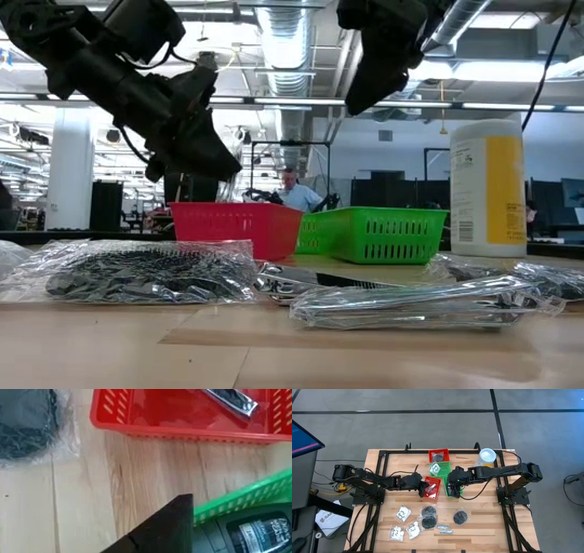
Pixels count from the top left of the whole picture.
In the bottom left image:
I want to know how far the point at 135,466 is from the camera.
11.4 inches.
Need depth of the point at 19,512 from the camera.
11.5 inches.
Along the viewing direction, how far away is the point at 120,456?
11.5 inches.
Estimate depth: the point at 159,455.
11.4 inches.
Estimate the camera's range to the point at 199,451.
11.2 inches.
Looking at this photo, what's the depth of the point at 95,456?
11.6 inches.
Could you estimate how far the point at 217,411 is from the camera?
11.3 inches.
